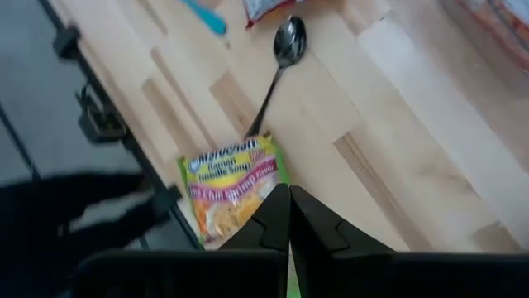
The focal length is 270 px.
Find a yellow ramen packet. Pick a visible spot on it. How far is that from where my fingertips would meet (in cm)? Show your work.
Where the fingertips would meet: pixel (291, 196), depth ≈ 10.9 cm
Yellow ramen packet: pixel (232, 176), depth ≈ 30.8 cm
Forward = object depth − fingertip depth = 30.8 − 10.9 = 19.9 cm
Right of the fingertips ≈ -4.7 cm
Down from the fingertips ≈ 1.1 cm
Straight-line distance = √(forward² + right² + down²) = √(19.9² + (-4.7)² + 1.1²) = 20.5 cm
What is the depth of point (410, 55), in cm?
27.9
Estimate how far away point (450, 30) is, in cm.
26.6
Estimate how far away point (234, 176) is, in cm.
30.7
